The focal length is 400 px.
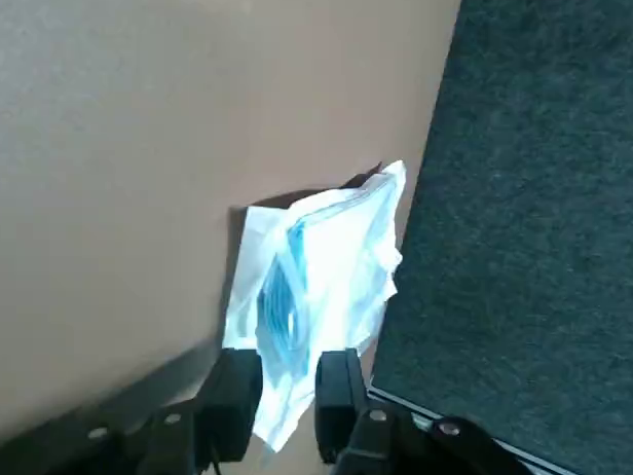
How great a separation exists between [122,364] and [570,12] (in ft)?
2.062

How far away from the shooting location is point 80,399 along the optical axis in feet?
0.377

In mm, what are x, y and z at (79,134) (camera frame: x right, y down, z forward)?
(-55, -24, 93)

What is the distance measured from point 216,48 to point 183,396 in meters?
0.135

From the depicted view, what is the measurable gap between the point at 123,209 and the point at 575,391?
2.458 ft

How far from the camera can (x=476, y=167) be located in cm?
60.0

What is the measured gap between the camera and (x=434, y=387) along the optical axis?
0.744 m

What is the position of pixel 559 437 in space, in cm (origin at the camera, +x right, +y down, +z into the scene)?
(41.4, 34.1, 66.6)

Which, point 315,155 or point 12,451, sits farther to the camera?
point 315,155

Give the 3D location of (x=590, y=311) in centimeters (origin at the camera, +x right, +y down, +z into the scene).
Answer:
(41.1, 11.1, 59.1)

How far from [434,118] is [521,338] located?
0.383 metres

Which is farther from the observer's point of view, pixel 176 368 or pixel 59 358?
pixel 176 368

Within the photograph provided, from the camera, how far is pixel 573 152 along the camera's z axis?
54.4cm

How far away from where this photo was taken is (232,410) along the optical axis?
10.8cm

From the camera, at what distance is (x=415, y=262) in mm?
685

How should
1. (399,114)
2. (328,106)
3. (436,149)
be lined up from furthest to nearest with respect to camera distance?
(436,149), (399,114), (328,106)

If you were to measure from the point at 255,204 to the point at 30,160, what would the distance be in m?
0.099

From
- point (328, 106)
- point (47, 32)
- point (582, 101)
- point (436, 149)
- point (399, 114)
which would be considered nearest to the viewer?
point (47, 32)

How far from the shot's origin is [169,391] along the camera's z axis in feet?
0.510

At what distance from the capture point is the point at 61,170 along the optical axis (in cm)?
9.1

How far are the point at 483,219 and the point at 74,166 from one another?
614mm

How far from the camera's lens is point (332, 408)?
0.113m

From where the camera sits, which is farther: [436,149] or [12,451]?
[436,149]
